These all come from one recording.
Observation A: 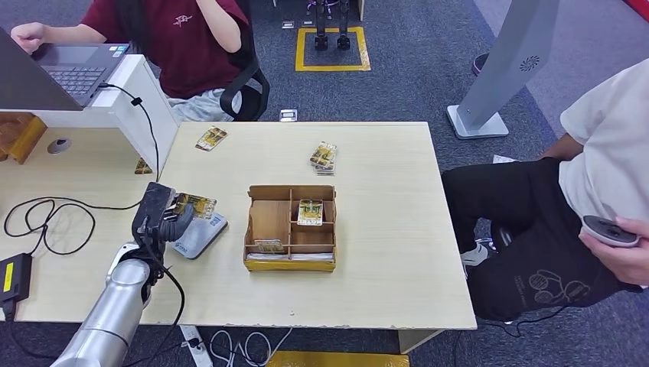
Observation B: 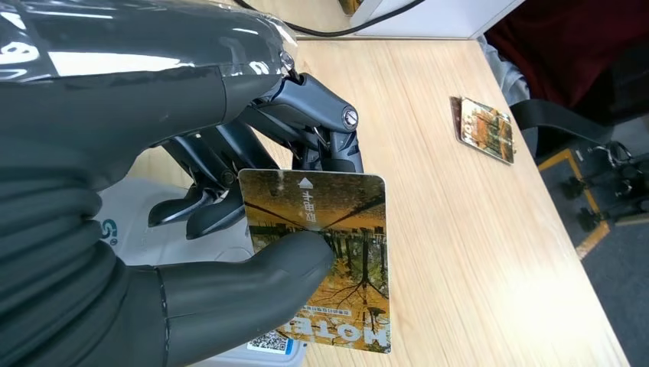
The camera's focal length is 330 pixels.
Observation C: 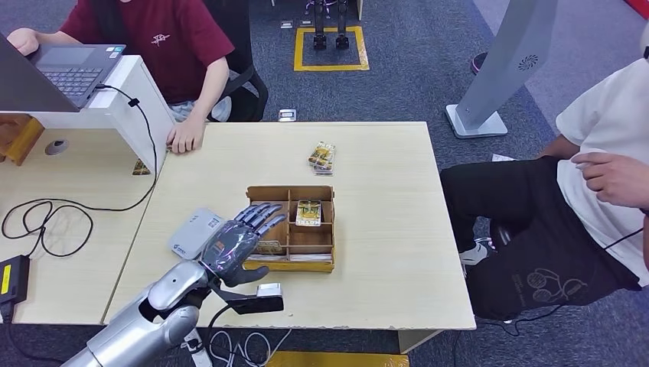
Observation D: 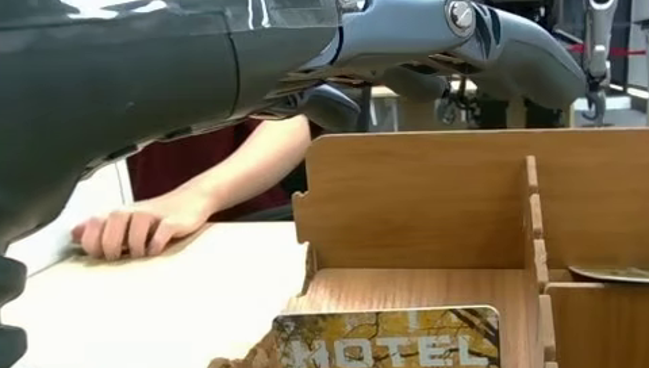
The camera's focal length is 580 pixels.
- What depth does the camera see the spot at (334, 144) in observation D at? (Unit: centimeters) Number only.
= 24.7
